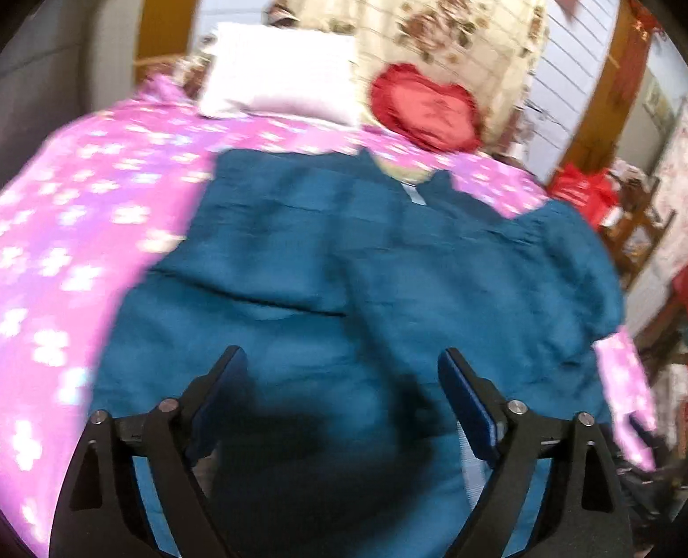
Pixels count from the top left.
| the spot at pixel 558,260 or the spot at pixel 293,116 farther away | The spot at pixel 293,116 |
| sensor-to-red heart-shaped cushion @ 427,110 distance | 75.8 cm |
| the large teal padded jacket @ 327,266 or the spot at pixel 227,160 in front | The large teal padded jacket @ 327,266 |
| line length the spot at pixel 558,260 to the large teal padded jacket @ 327,266 | 24.0 cm |
| the white pillow @ 280,76 depth | 52.1 cm |
| the spot at pixel 451,471 depth | 12.8 cm |
| the spot at pixel 332,66 range from camera | 58.0 cm |
| depth at the spot at pixel 380,179 | 35.8 cm |
